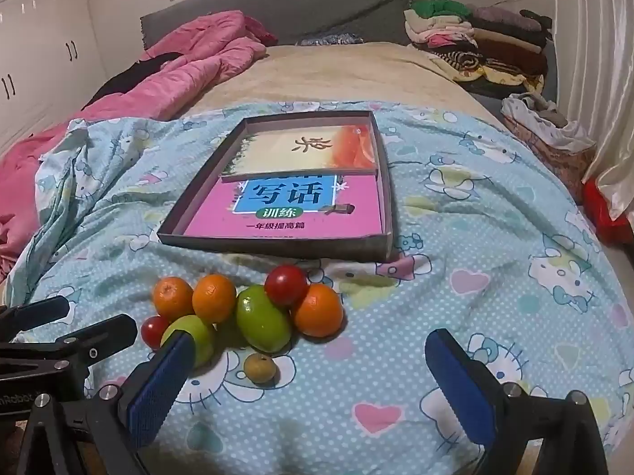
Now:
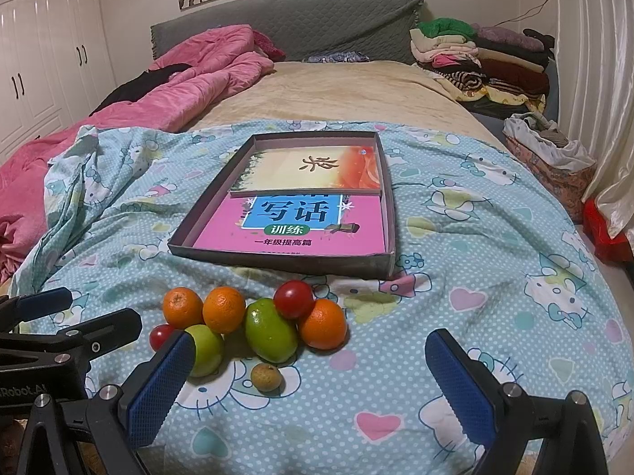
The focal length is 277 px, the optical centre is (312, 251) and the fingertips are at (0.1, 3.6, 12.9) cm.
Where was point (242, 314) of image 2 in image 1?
[233, 303]
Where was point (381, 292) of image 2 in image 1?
[378, 275]
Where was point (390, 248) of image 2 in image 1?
[387, 229]
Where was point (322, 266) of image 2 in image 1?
[316, 249]
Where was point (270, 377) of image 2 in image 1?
[264, 368]
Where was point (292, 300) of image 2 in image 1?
[284, 287]
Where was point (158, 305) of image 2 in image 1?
[149, 297]
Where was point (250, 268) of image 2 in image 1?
[240, 254]
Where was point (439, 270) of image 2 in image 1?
[439, 251]
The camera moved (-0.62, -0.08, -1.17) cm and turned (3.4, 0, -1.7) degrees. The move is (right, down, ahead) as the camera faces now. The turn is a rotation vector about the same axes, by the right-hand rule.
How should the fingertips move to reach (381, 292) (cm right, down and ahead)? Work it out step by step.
Same point in image 1: (378, 275)
Lens distortion: small
With the camera's turn undone = (378, 275) rotated by (-3.4, 0, 1.7) degrees = (377, 294)
Disparity in x = 377 − 381 = -4 px, too small to triangulate
Depth by eye ≈ 23.5 cm
Right of the camera ≈ 6.0 cm
Down from the camera ≈ 3.6 cm
From the fingertips = (right, down, depth) − fingertips = (6.0, 3.6, 23.5) − (0.1, 3.6, 12.9) = (5.9, 0.0, 10.6) cm
Between the fingers? no
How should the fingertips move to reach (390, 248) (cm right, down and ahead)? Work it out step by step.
Same point in image 1: (387, 229)
Lens distortion: small
With the camera's turn undone = (387, 229) rotated by (-3.4, 0, 1.7) degrees = (387, 248)
Disparity in x = 387 − 390 = -3 px, too small to triangulate
Depth by eye ≈ 24.1 cm
Right of the camera ≈ 7.0 cm
Down from the camera ≈ -0.3 cm
From the fingertips = (right, down, depth) − fingertips = (7.0, -0.3, 24.1) − (0.1, 3.6, 12.9) = (6.9, -3.9, 11.2) cm
Between the fingers? no
